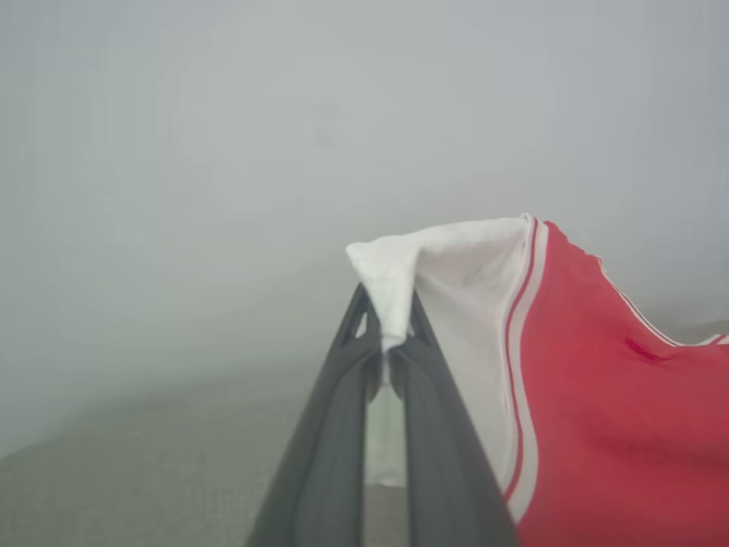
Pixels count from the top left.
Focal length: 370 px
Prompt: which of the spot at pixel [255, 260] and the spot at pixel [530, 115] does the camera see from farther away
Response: the spot at pixel [255, 260]

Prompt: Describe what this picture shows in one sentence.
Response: A dark gripper pinches the white part of a red and white piece of fabric and holds it up against a plain, pale grey background.

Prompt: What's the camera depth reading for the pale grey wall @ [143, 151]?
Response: approximately 39.8 cm

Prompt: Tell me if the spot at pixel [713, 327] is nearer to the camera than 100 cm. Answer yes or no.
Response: yes

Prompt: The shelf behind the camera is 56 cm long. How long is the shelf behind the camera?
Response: 56 cm

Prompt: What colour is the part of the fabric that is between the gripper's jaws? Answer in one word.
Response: White

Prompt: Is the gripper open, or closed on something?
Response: Closed on some fabric

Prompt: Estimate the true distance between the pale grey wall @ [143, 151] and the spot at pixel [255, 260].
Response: approximately 16.7 cm

